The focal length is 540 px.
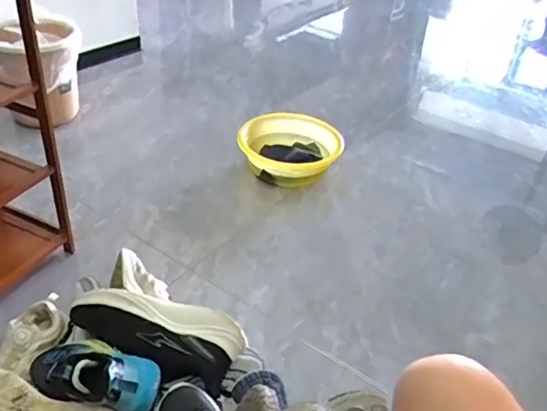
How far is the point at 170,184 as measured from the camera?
148.5 cm

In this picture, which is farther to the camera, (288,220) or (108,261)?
(288,220)

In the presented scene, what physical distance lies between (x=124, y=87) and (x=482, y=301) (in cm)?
139.2

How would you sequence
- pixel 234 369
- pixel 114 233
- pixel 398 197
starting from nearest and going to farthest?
pixel 234 369, pixel 114 233, pixel 398 197

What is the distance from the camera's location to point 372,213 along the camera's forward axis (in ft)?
4.594

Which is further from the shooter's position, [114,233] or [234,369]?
[114,233]

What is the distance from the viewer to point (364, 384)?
100.3cm

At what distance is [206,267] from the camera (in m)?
1.214

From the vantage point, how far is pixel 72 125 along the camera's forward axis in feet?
5.297

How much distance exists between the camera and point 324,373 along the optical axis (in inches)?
40.38

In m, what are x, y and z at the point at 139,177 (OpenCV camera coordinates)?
(-0.383, -0.080, 1.548)

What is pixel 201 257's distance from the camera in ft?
4.086

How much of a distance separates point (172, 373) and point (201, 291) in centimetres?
30.7

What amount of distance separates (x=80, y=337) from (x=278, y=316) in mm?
393

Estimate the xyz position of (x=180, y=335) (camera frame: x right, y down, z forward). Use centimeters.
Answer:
(-14.3, 20.0, 83.3)

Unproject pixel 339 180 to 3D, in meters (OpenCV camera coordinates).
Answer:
(0.178, -0.068, 1.450)

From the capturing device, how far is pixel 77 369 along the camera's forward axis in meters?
0.773

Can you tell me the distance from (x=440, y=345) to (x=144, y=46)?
62.19 inches

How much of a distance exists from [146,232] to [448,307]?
2.329 ft

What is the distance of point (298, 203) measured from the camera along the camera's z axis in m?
1.438

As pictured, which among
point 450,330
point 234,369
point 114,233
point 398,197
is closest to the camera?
point 234,369

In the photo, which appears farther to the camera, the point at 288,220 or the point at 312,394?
the point at 288,220

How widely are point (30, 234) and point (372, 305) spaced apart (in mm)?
762
